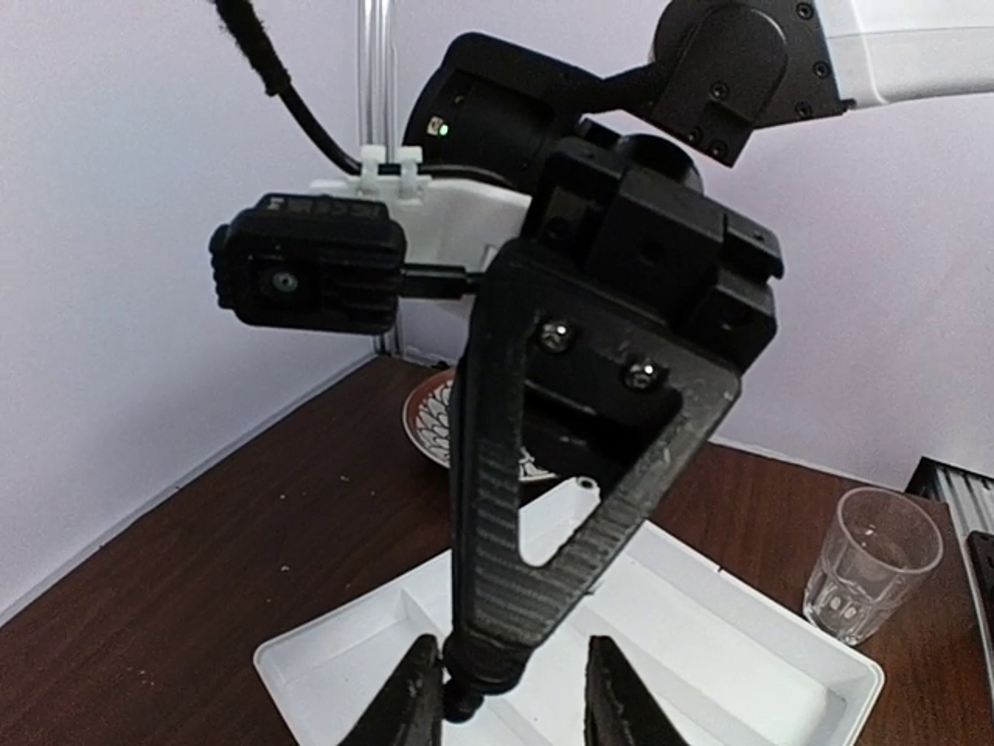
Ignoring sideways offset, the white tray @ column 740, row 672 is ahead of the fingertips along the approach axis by 119 mm.
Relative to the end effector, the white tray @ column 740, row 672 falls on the right.
